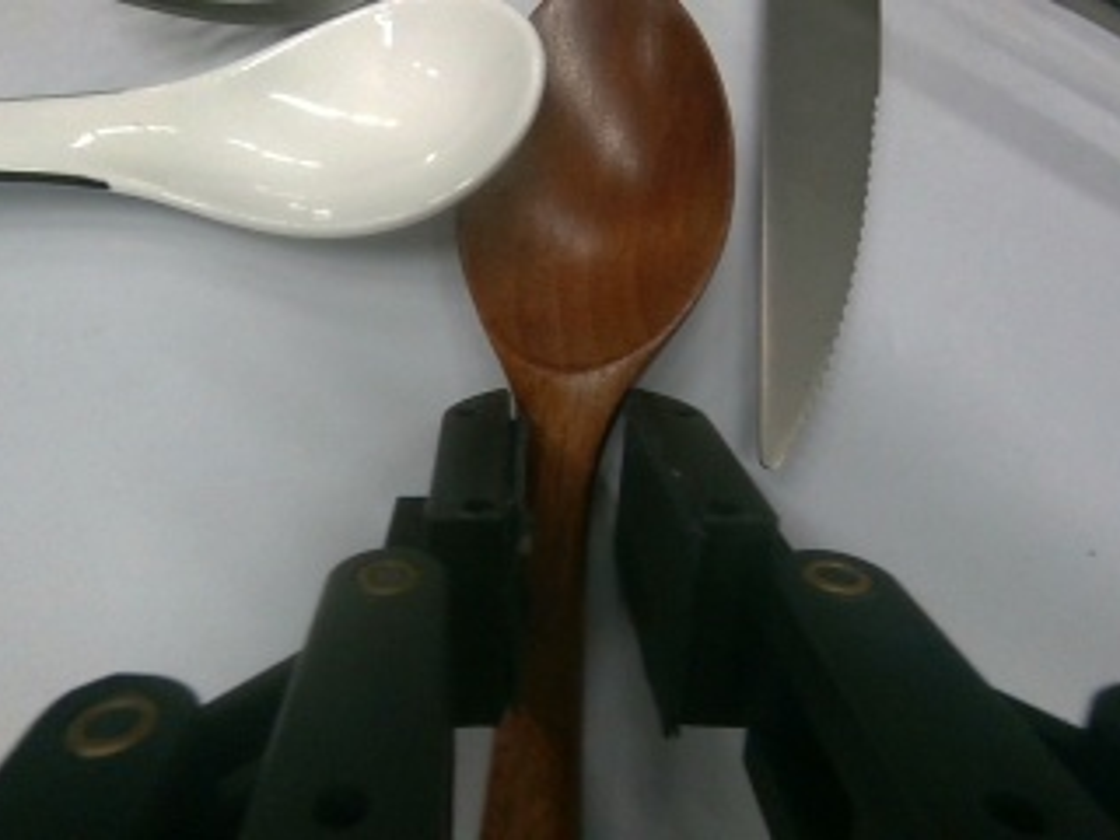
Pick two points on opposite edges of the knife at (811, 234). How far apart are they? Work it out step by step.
Real size: about 1.6 cm
Endpoints: (761, 234), (859, 234)
Size in the image = 859 - 761 = 98 px
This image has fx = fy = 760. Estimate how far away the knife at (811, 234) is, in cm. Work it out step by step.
Depth = focal length * real size / size in the image = 760 * 1.6 / 98 = 12.4 cm
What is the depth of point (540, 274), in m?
0.101
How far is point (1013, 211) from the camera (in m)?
0.129
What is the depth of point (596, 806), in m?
0.088
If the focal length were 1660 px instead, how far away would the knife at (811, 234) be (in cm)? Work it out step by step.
Depth = focal length * real size / size in the image = 1660 * 1.6 / 98 = 27.1 cm
